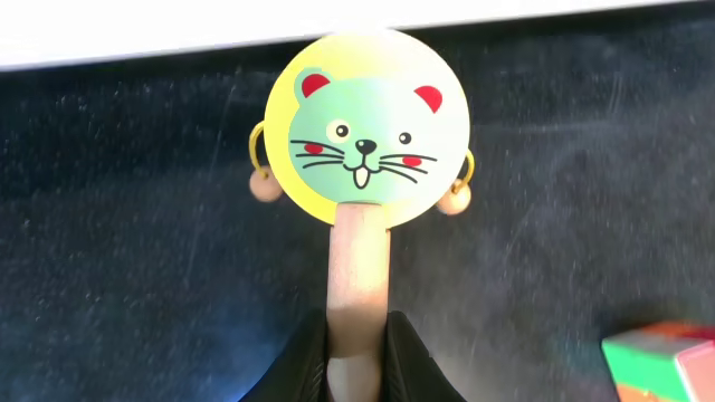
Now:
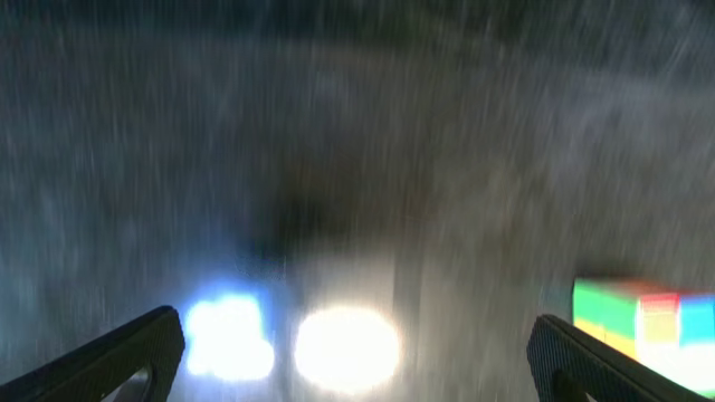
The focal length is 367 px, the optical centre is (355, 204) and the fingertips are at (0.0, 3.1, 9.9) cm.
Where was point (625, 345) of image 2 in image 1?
out of view
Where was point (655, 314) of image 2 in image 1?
[699, 369]
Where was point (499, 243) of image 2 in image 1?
[507, 315]
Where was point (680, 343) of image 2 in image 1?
out of view
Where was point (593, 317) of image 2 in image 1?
[637, 383]
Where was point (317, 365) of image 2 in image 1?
out of view
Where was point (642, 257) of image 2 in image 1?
[662, 293]
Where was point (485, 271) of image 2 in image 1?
[502, 351]
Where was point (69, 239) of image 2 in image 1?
out of view
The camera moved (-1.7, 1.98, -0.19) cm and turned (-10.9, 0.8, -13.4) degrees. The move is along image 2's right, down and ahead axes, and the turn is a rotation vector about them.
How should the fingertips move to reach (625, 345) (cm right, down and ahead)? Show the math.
In image 1: out of view, so can't triangulate
Estimated depth ≈ 20.8 cm
Right of the camera = (x - centre x) · depth / focal length = (625 - 355) · 20.8 / 367 = 15.3 cm
Down from the camera = (y - centre y) · depth / focal length = (345 - 204) · 20.8 / 367 = 8.0 cm
Offset = (right, down, depth) - fingertips = (15.3, 8.0, 20.8) - (0.0, 3.1, 9.9) = (15.3, 4.9, 10.9) cm
Would the fingertips close on that exact spot? no
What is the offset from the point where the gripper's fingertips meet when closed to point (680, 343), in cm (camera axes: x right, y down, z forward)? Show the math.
In image 1: out of view, so can't triangulate
Estimated depth ≈ 20.2 cm
Right of the camera ≈ 18.1 cm
Down from the camera ≈ 7.7 cm
Offset = (right, down, depth) - fingertips = (18.1, 7.7, 20.2) - (0.0, 3.1, 9.9) = (18.1, 4.6, 10.3) cm
Would the fingertips close on that exact spot? no
